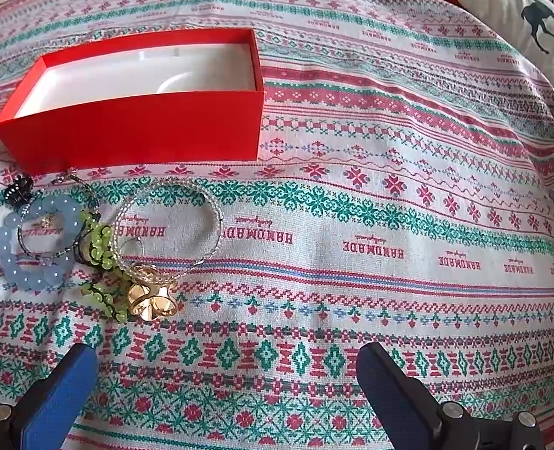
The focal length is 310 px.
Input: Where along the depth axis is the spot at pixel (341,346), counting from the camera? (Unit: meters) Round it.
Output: ~0.14 m
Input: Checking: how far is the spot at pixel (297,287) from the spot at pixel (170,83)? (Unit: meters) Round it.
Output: ~0.16 m
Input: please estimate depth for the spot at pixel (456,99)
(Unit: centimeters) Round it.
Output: ~29 cm
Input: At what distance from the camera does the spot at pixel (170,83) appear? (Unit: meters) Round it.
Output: ~0.19 m
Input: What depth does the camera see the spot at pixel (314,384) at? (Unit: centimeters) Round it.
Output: ~13 cm
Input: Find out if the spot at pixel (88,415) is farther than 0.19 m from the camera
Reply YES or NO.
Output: NO
